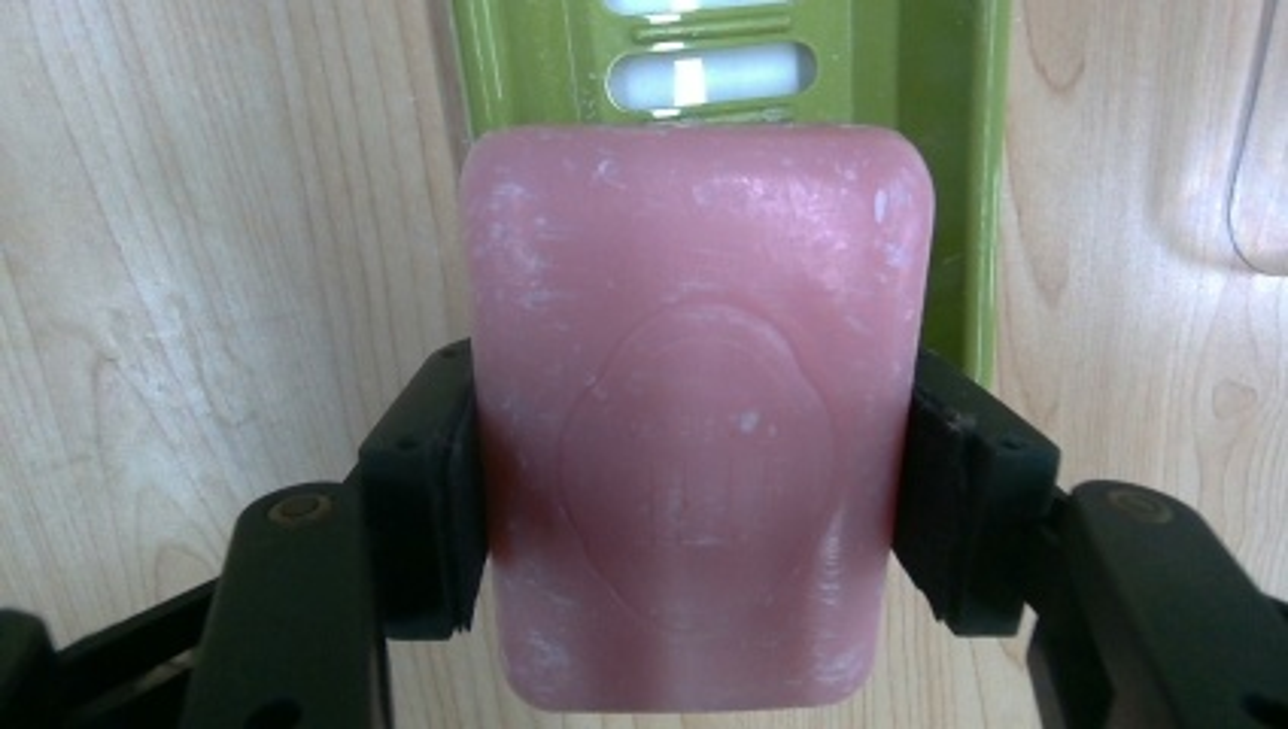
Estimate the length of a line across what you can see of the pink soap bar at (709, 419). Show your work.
Real span ≈ 4.3 cm
Edges: (481, 419), (903, 419)
Span in pixels = 903 - 481 = 422 px
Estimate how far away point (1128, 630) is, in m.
0.05
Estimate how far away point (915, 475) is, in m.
0.07
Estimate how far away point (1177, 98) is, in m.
0.16
